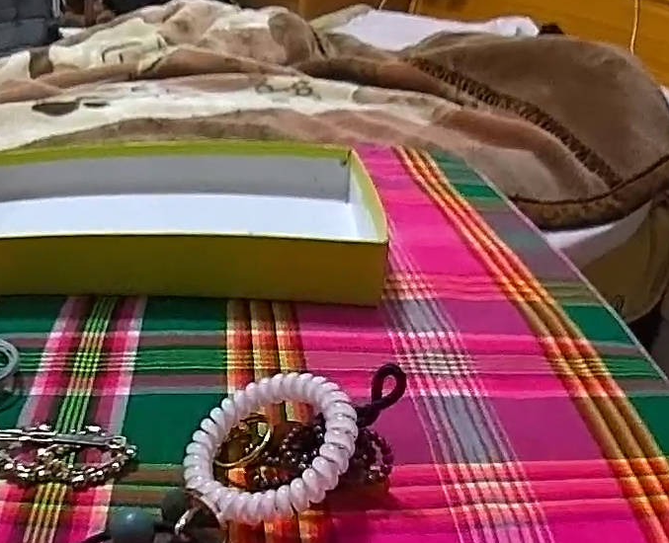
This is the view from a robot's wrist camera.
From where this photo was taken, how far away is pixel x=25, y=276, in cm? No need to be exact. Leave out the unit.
26

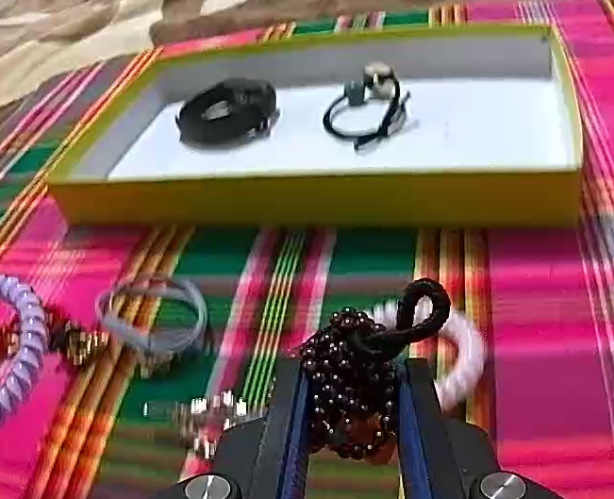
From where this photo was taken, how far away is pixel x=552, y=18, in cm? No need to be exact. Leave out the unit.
39

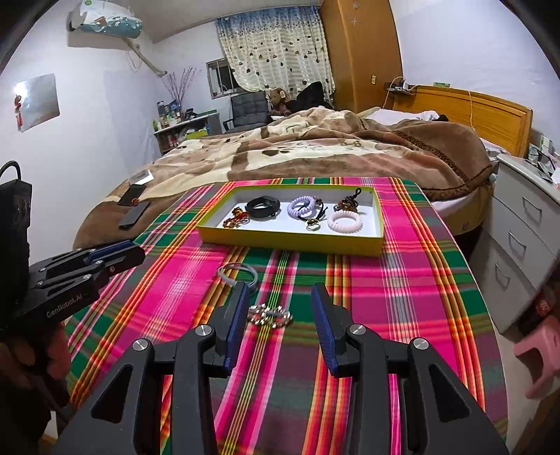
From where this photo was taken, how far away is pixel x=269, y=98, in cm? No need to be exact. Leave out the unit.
221

